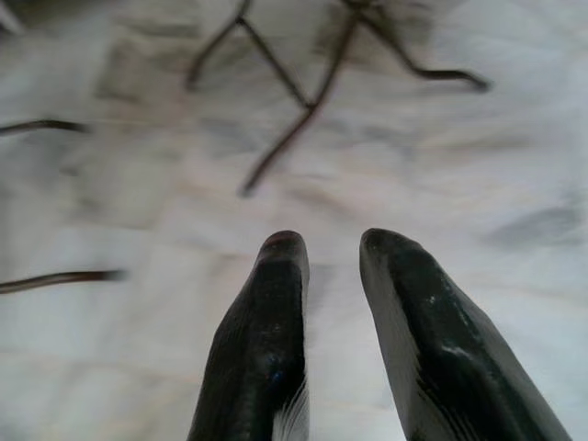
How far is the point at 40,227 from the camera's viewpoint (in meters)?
0.91

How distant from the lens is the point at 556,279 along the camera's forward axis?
0.80 metres

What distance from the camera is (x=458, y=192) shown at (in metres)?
0.84

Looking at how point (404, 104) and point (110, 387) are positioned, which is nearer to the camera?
point (110, 387)

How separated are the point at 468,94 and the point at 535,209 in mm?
337

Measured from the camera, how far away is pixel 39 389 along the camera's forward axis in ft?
2.60

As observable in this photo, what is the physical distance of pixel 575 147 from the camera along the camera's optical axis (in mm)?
859

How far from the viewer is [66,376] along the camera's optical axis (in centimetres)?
79.3

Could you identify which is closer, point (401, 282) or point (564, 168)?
point (401, 282)

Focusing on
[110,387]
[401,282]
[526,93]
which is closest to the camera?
[401,282]

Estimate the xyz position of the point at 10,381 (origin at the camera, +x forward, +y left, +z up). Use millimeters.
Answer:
(800, 616, -362)

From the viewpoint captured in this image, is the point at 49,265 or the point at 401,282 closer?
the point at 401,282

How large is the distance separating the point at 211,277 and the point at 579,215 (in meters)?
0.84

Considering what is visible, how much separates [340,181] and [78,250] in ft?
2.13

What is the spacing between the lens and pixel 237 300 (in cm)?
7.0

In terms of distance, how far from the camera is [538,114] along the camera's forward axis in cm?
89.8

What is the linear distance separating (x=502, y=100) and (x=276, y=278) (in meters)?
1.05

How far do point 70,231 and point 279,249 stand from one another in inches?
38.50

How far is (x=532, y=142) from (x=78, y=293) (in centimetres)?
112.6

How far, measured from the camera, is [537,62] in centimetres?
96.5

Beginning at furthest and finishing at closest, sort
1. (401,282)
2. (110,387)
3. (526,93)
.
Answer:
1. (526,93)
2. (110,387)
3. (401,282)

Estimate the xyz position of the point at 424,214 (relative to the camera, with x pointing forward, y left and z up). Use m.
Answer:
(0.831, -0.301, 0.004)

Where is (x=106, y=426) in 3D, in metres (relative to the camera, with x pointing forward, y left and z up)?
(0.760, 0.388, -0.439)
